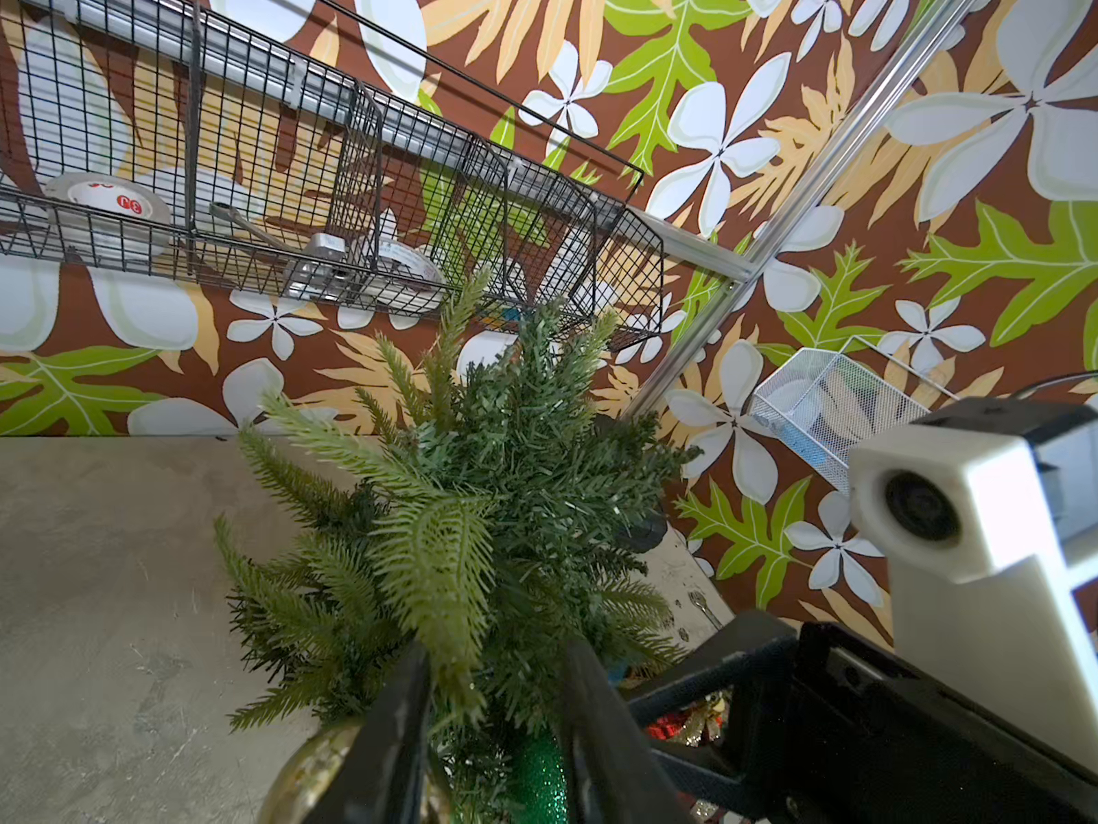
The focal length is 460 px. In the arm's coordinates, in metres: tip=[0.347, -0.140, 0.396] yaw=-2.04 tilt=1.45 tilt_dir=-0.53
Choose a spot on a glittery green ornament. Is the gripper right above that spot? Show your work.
Glittery green ornament: at (543, 781)
Spot straight below the gripper: below the picture
Offset right in the picture: about 0.079 m
Offset up in the picture: about 0.028 m
Picture right, in the arm's axes = (cos(yaw), sin(yaw)) = (cos(-2.04), sin(-2.04)) = (-0.452, -0.892)
Picture up, in the arm's axes = (-sin(yaw), cos(yaw)) = (0.892, -0.452)
Move = offset right * picture right + offset up * picture up = 0.079 * (-0.452, -0.892) + 0.028 * (0.892, -0.452) = (-0.011, -0.083) m
Goal = tip + move = (0.347, -0.140) + (-0.011, -0.083) = (0.336, -0.223) m
Length of the move = sqrt((-0.011)^2 + (-0.083)^2) = 0.084 m
Lined up (within 0.02 m)? 0.084 >= 0.02, so no
